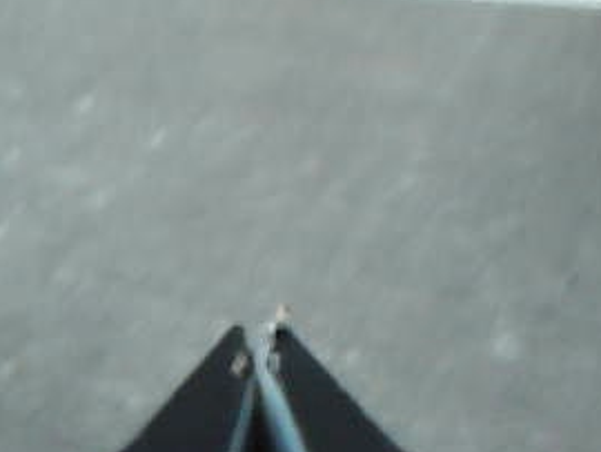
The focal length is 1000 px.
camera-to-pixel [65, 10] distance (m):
0.851
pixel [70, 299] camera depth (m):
0.577
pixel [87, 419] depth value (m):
0.508
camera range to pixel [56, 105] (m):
0.736
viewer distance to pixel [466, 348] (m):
0.515
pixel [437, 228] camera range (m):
0.585
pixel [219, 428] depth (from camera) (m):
0.100
